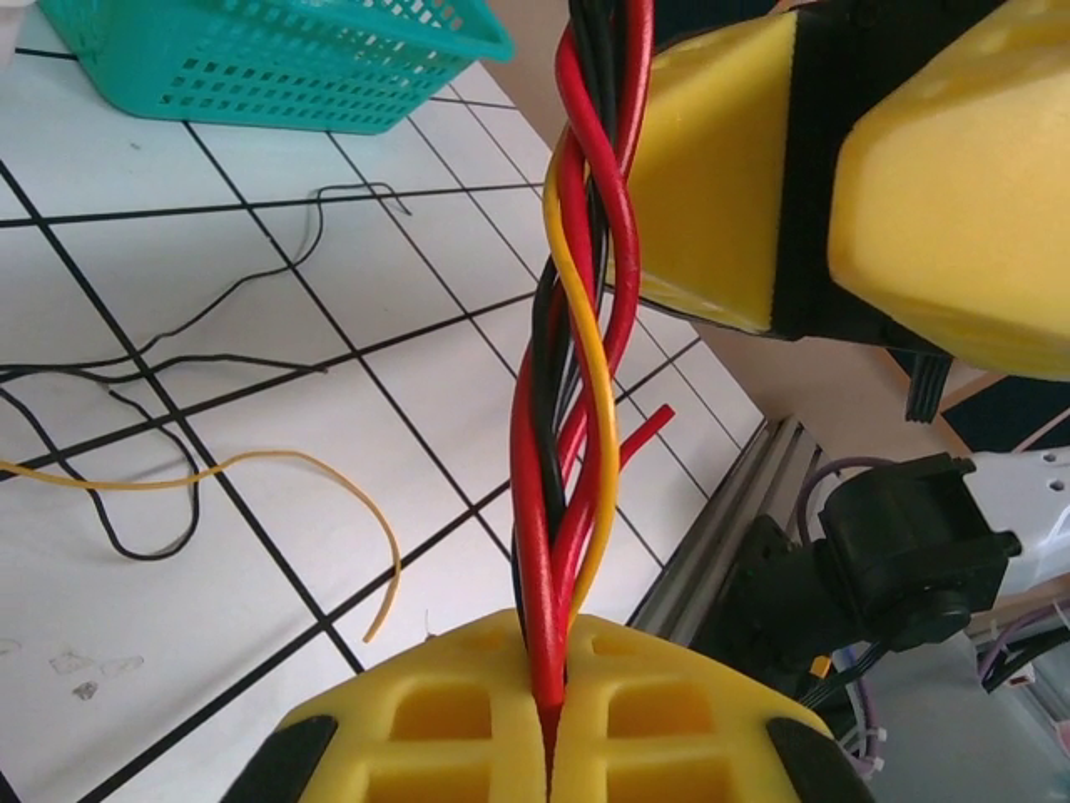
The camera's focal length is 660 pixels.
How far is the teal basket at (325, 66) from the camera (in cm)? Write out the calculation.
True span ≈ 20.9 cm
Edges: (84, 66), (465, 66)
Span in pixels = 465 - 84 = 381 px
Distance from the camera = focal length × true span / span in pixels = 660 × 20.9 / 381 = 36.2 cm
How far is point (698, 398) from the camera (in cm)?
56.9
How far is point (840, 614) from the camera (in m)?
0.371
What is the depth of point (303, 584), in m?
0.254
